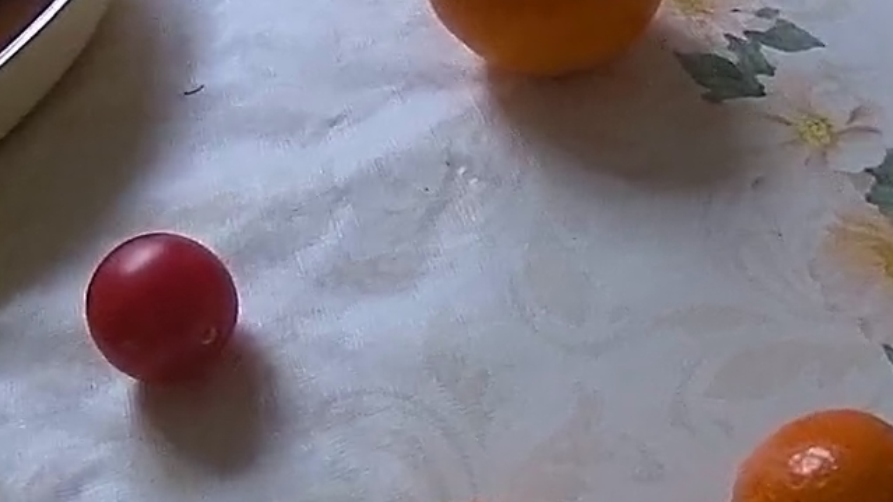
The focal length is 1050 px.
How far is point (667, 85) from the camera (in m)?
0.24
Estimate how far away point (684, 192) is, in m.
0.22
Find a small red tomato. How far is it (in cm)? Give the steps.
Pixel: (157, 301)
Edge pixels: (107, 359), (213, 253)
Size in pixels = sqrt((213 - 107)**2 + (359 - 253)**2) = 150 px
True size ~ 3.0 cm
Distance = focal length * true size / size in pixels = 1050 * 3.0 / 150 = 21.0 cm
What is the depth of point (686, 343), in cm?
19.6
